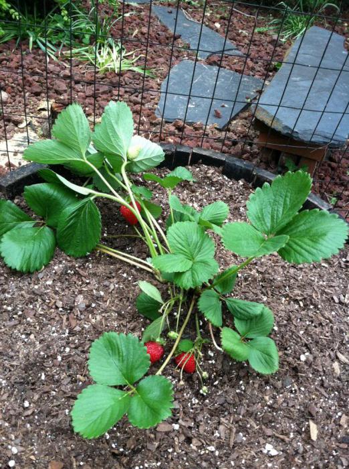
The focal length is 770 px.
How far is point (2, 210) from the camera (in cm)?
118.0
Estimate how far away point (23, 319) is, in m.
1.10
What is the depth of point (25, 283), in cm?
114.3
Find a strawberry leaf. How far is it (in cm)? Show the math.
Position in the image: (313, 236)
Edges: (279, 251), (346, 224)
Size in the image = sqrt((346 - 279)**2 + (251 - 224)**2) = 72 px
Real size ~ 9.3 cm
Depth = focal length * real size / size in the image = 770 * 9.3 / 72 = 99.5 cm
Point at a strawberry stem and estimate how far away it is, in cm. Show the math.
Position in the image: (178, 338)
Edges: (160, 374), (195, 298)
Size in the image = sqrt((195 - 160)**2 + (374 - 298)**2) = 84 px
Real size ~ 11.3 cm
Depth = focal length * real size / size in the image = 770 * 11.3 / 84 = 103.6 cm
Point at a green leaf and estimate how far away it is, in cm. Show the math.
Position in the image: (61, 156)
Edges: (25, 149), (101, 164)
Size in the image = sqrt((101 - 25)**2 + (164 - 149)**2) = 77 px
Real size ~ 11.7 cm
Depth = focal length * real size / size in the image = 770 * 11.7 / 77 = 117.0 cm
